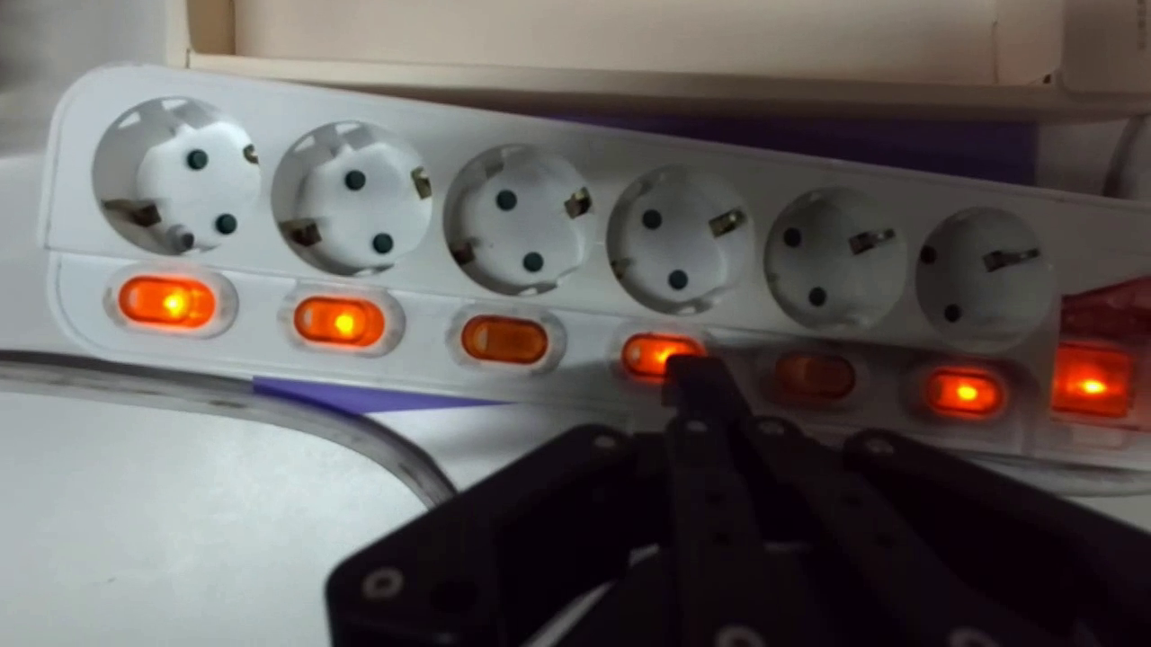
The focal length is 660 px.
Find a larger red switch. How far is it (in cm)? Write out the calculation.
Position in the image: (1090, 382)
Edges: (1088, 415), (1098, 348)
Span in pixels = sqrt((1098 - 1088)^2 + (415 - 348)^2) = 68 px
Real span: about 1.9 cm
Depth = focal length * real span / span in pixels = 660 * 1.9 / 68 = 18.4 cm
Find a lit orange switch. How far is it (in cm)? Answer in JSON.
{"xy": [649, 354], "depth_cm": 17.4}
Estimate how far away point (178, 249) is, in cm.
16.7
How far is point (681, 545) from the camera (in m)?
0.09
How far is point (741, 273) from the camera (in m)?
0.17
